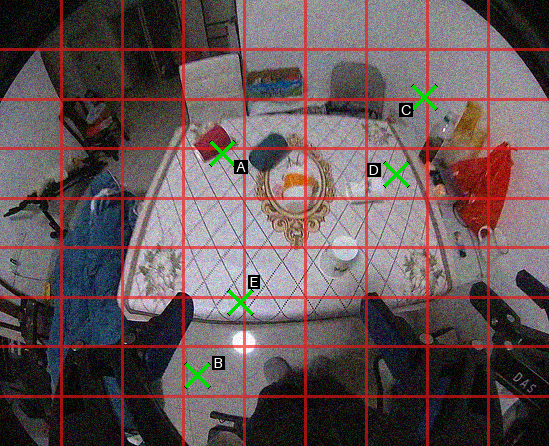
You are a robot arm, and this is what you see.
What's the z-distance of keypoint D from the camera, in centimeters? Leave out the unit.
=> 59.1
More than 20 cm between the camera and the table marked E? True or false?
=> true
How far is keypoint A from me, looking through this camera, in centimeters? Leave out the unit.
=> 63.8
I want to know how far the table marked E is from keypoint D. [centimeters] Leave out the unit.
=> 60.5
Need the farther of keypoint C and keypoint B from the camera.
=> keypoint B
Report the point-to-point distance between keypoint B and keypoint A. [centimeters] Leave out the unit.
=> 114.6
